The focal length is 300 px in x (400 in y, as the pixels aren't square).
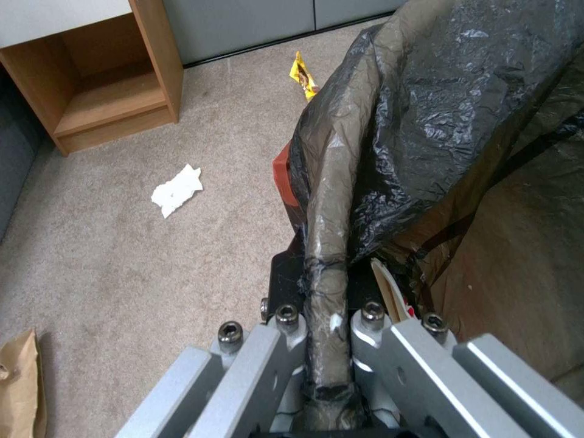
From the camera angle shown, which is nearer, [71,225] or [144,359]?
[144,359]

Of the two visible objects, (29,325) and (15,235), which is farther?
(15,235)

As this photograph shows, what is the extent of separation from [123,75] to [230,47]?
41.8 cm

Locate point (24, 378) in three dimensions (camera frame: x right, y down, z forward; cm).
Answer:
(-51.2, 22.5, 56.2)

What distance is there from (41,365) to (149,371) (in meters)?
0.24

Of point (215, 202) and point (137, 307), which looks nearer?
point (137, 307)

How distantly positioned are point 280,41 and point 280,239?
79.6cm

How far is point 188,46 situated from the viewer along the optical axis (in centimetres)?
119.2

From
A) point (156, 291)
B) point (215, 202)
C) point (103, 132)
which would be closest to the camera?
point (156, 291)

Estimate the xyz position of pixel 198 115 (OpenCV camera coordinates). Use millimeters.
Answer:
(-320, -273, 1019)

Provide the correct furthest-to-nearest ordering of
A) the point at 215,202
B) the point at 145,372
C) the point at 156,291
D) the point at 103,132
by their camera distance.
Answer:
the point at 103,132 > the point at 215,202 > the point at 156,291 > the point at 145,372

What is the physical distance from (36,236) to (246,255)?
608mm

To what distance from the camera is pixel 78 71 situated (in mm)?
1134

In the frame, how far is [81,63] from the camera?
112.7 cm

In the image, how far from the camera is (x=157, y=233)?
75.9 centimetres

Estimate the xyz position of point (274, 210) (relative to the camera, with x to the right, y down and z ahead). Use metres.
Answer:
(-0.044, -0.020, 0.750)

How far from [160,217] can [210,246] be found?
177 millimetres

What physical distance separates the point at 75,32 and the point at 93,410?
102.5 centimetres

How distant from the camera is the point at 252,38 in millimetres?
1219

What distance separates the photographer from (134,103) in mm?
992

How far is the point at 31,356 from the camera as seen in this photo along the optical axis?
22.97 inches

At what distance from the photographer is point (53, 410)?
0.56 m

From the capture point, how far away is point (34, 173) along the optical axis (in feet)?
3.14
